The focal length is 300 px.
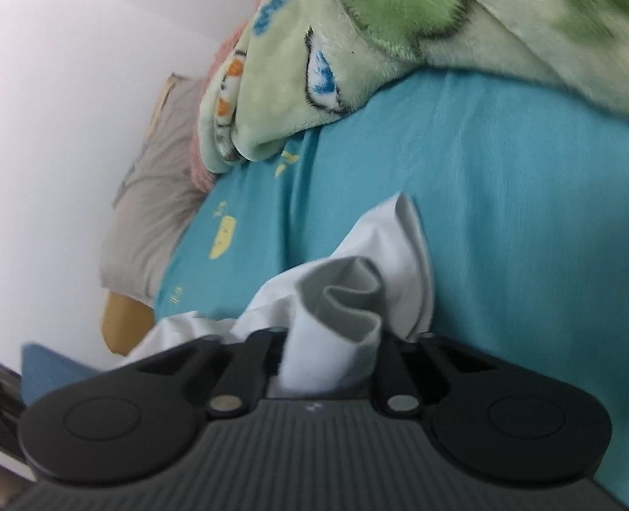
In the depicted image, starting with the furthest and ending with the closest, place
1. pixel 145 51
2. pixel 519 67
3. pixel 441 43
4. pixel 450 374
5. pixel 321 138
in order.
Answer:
pixel 145 51 → pixel 321 138 → pixel 441 43 → pixel 519 67 → pixel 450 374

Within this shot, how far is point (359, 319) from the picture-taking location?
9.0cm

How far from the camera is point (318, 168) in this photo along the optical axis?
0.251 metres

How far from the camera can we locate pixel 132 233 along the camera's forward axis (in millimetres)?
692

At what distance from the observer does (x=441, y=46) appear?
0.376 feet

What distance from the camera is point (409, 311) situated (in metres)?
0.103

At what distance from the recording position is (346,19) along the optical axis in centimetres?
15.0

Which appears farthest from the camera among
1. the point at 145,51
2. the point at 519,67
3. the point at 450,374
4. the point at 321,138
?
the point at 145,51

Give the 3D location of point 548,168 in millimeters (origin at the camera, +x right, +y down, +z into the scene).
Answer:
(88, -32, 86)

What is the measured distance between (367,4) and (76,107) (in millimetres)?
1059

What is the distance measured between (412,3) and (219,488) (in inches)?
7.24

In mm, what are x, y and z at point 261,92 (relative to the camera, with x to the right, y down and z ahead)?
(-54, -165, 273)

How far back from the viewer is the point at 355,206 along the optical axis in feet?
0.634

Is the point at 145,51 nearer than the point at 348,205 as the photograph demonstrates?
No

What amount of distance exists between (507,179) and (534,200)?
1.6 cm

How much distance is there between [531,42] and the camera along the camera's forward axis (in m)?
0.066

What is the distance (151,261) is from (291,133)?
567 mm

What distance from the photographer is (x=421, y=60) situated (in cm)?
13.9

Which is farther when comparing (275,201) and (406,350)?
(275,201)

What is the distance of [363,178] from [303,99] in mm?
109

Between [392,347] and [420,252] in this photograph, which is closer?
[392,347]

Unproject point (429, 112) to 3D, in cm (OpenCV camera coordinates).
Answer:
(6.6, -8.1, 15.1)

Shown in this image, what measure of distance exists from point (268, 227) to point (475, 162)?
208 millimetres
